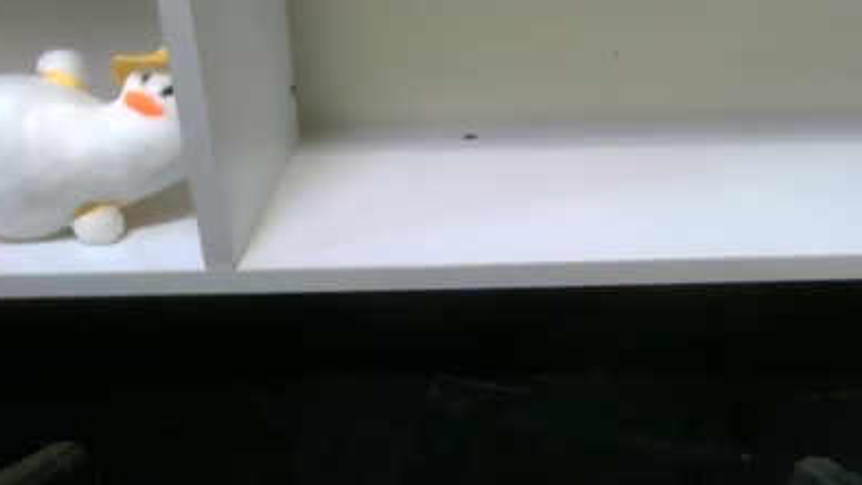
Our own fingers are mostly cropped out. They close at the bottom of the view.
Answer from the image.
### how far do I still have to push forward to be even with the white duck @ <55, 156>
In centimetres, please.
~22.2 cm

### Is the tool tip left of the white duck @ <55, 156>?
nope

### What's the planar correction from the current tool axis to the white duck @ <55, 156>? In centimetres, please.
left by 17.5 cm / down by 4.4 cm

